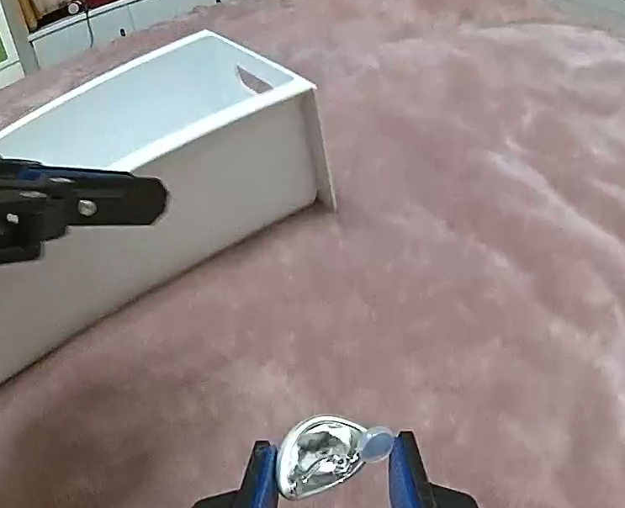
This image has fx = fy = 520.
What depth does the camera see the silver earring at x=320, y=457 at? 11.7 cm.
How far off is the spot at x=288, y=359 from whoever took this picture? 26.3 cm.
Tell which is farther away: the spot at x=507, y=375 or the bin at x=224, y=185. The bin at x=224, y=185.
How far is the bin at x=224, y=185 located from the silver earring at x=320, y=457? 23.4 cm.
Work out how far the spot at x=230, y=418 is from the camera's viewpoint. 23.9 cm.
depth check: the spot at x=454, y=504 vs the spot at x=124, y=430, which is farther The spot at x=124, y=430.
